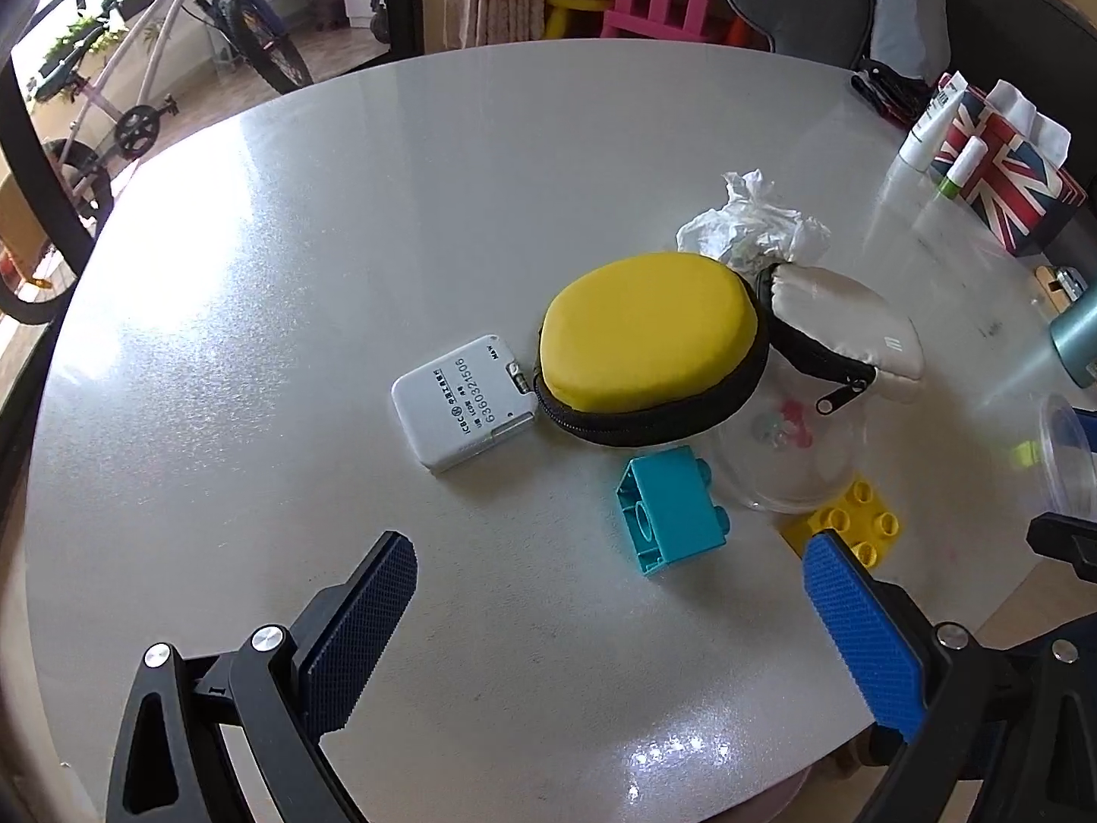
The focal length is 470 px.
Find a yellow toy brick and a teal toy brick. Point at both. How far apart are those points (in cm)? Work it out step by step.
Yellow toy brick: at (865, 523), depth ≈ 14.4 cm
Teal toy brick: at (671, 516), depth ≈ 12.6 cm
Offset in the image plane ≈ 7.3 cm
Depth offset = 14.4 - 12.6 = 1.8 cm
Distance = √(offset in the image plane² + depth offset²) = √(7.3² + 1.8²) = 7.5 cm
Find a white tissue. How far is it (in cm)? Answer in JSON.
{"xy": [751, 235], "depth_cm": 19.1}
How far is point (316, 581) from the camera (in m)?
0.130
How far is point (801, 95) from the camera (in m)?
0.351
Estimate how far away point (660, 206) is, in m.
0.232
